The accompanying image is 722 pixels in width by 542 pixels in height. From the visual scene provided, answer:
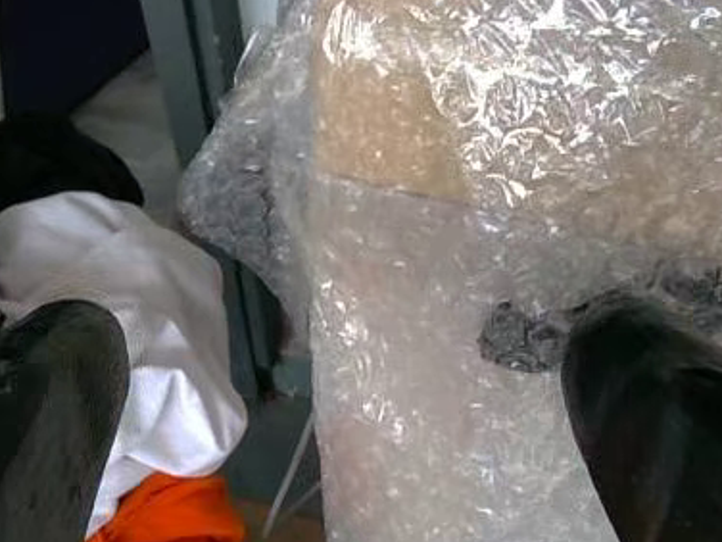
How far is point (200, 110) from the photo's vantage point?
82.4 centimetres

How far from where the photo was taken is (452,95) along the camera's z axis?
0.147 metres

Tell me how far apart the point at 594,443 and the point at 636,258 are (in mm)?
55

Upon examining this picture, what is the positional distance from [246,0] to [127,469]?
2.016 ft

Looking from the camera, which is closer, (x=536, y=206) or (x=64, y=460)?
(x=64, y=460)

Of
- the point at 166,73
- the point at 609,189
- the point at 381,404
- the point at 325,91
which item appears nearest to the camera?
the point at 609,189

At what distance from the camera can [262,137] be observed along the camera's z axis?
0.633ft

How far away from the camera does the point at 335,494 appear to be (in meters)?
0.232

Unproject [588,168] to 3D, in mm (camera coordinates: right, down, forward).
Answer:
(38, -17, 138)

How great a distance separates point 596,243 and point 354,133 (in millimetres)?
52

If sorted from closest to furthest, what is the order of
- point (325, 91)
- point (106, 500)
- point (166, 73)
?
point (325, 91)
point (106, 500)
point (166, 73)

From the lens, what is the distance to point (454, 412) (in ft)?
0.605

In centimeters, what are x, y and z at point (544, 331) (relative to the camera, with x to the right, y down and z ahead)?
(3.6, 1.2, 16.1)

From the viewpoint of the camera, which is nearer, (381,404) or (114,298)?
(381,404)

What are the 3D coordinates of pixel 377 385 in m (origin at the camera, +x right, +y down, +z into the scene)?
(0.004, 0.028, 0.193)

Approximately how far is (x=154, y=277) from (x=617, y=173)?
0.231 metres

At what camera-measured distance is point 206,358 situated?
1.014 ft

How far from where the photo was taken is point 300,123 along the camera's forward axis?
178 mm

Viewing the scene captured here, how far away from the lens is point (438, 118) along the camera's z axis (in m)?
0.150

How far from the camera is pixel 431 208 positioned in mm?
162

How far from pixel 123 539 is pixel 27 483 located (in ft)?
0.751

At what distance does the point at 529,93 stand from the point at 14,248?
265 mm
